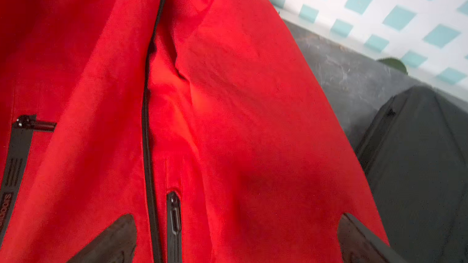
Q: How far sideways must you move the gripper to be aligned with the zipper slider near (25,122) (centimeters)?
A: Best guess: 20.8 cm to the left.
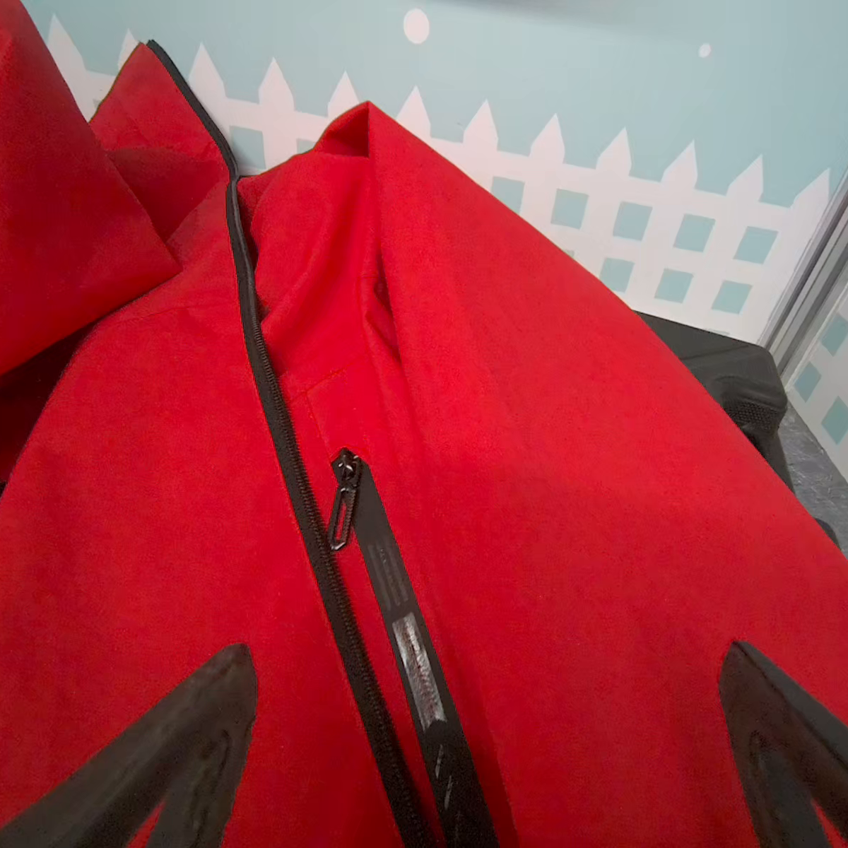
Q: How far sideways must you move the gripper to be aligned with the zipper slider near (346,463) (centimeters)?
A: Best guess: 6.2 cm to the left.
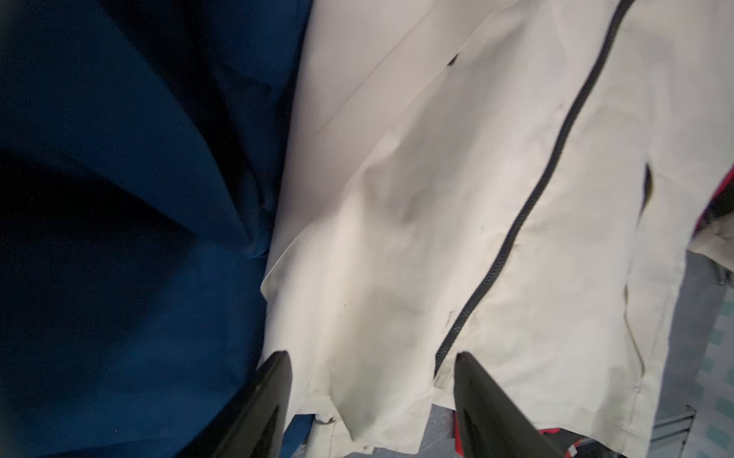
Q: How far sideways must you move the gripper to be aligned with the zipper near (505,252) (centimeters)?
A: Best guess: 10.6 cm to the right.
